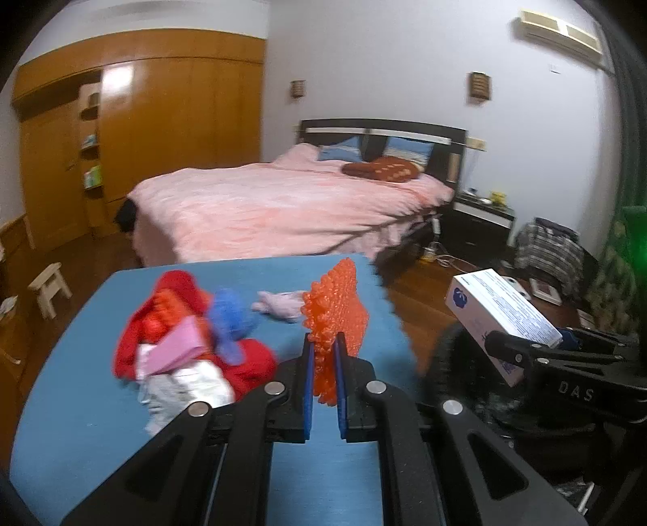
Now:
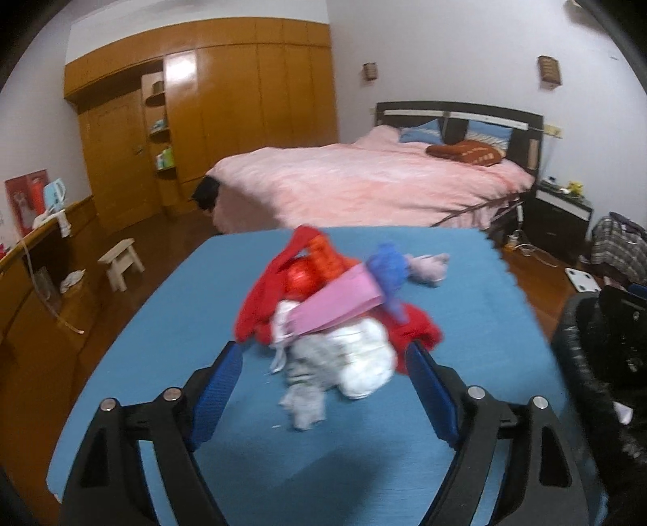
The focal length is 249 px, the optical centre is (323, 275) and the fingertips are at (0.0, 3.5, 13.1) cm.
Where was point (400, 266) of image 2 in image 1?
[234, 314]
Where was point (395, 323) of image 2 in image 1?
[225, 365]
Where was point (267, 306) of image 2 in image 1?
[128, 350]
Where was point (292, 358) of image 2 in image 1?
[148, 393]
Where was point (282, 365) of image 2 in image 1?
[148, 398]
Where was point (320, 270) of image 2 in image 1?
[165, 320]
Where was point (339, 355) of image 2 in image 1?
[179, 392]
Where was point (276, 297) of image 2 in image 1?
[134, 342]
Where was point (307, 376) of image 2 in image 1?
[159, 408]
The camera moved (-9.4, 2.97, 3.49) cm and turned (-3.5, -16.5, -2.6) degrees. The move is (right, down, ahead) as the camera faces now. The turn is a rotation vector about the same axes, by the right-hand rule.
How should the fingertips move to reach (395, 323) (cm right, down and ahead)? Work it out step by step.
In image 1: (225, 365)
Lens distortion: too large to triangulate
Estimated depth: about 21.4 cm
Right of the camera: about 6.5 cm
Down from the camera: about 4.3 cm
Offset = (right, down, depth) - fingertips = (6.5, 4.3, 21.4) - (0.0, 3.5, 13.1) = (6.5, 0.8, 8.3) cm
Between the fingers? no
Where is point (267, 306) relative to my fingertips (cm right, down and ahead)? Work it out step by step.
In image 1: (128, 350)
Lens distortion: too large to triangulate
Estimated depth: about 20.5 cm
Right of the camera = (x - centre x) * depth / focal length = (267 - 323) * 20.5 / 249 = -4.6 cm
Down from the camera = (y - centre y) * depth / focal length = (306 - 275) * 20.5 / 249 = 2.6 cm
Offset = (right, down, depth) - fingertips = (-4.6, 2.6, 20.5) - (0.0, 3.5, 13.1) = (-4.6, -0.9, 7.4) cm
Between the fingers? no
